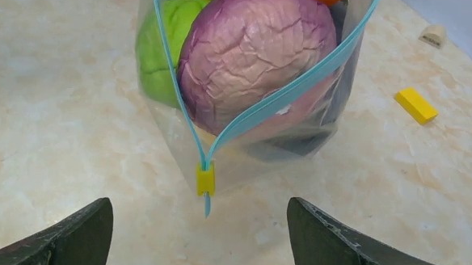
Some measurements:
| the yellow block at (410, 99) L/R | Right. |
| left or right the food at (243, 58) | Right. |
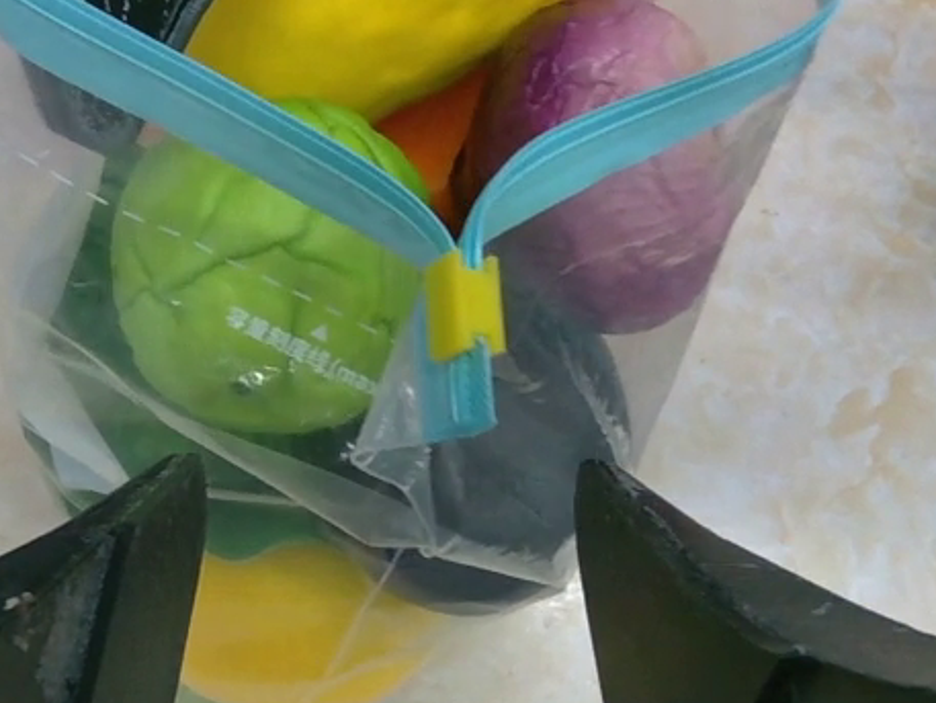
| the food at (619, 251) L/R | Right. |
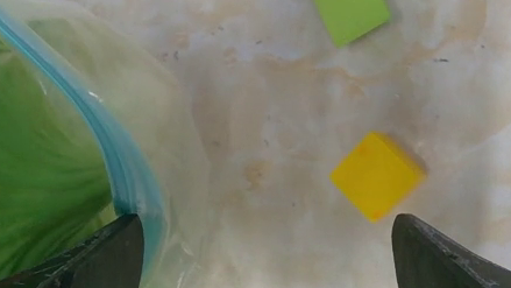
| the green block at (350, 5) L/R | Right. |
